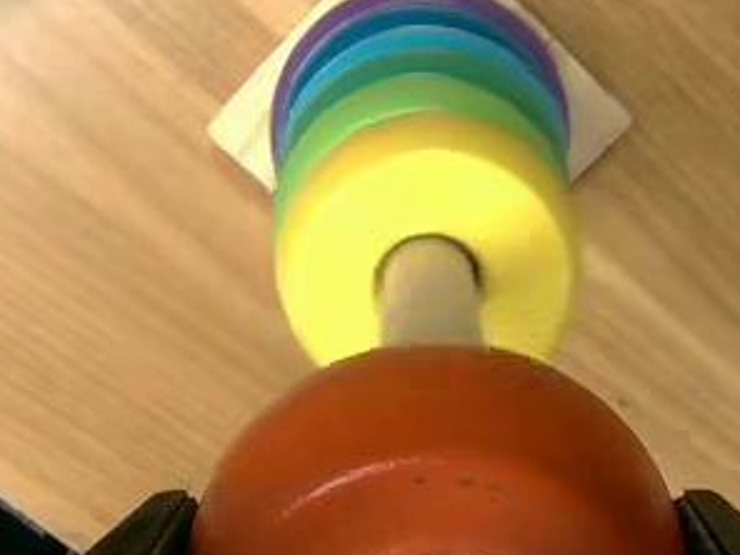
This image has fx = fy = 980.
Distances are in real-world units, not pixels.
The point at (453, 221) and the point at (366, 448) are 7 centimeters apart.
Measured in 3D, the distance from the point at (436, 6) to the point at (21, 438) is 20 centimeters.
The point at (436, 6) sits 22 centimeters from the camera.
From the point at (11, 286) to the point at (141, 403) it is 5 centimeters.
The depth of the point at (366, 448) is 8 centimeters.
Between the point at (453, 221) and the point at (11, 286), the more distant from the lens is the point at (11, 286).
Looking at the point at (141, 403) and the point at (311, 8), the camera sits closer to the point at (311, 8).
